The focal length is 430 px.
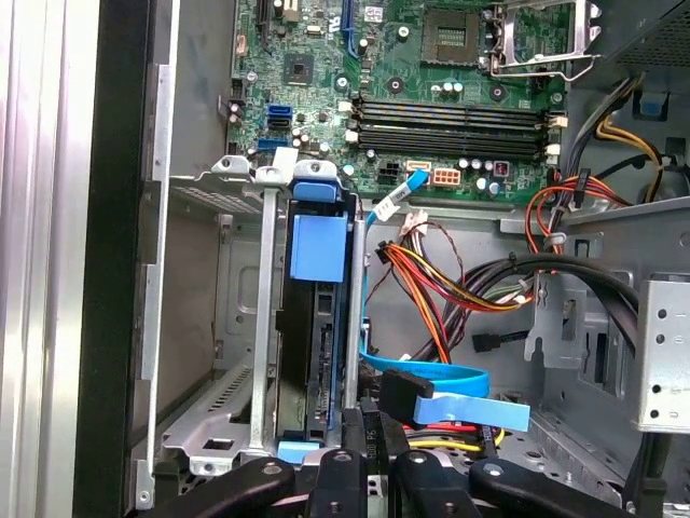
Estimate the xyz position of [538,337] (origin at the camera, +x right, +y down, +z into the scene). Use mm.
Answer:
(127, 47, 278)

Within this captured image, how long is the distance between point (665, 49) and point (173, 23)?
288 millimetres

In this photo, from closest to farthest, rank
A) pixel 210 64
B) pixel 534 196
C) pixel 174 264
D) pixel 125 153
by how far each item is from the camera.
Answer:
pixel 125 153 → pixel 174 264 → pixel 210 64 → pixel 534 196

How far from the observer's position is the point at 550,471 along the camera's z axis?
0.717 feet

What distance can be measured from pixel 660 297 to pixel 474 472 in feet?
0.392

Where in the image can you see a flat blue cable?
(453, 378)

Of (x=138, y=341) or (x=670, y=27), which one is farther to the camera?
(x=670, y=27)

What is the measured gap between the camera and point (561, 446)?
0.229m

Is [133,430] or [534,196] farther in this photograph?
[534,196]

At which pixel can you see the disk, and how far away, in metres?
(314, 357), 0.179 metres

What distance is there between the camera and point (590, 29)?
0.945 feet

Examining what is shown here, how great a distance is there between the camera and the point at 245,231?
13.00 inches

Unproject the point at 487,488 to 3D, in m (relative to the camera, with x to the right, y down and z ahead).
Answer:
(0.035, 0.054, 0.102)

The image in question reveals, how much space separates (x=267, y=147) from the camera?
1.018 feet

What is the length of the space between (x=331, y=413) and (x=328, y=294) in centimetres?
5.2

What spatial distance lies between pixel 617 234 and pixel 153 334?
9.82 inches

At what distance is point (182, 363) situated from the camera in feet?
0.817

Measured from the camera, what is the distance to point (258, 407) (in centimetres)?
17.8

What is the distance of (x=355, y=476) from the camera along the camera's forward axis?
100 millimetres
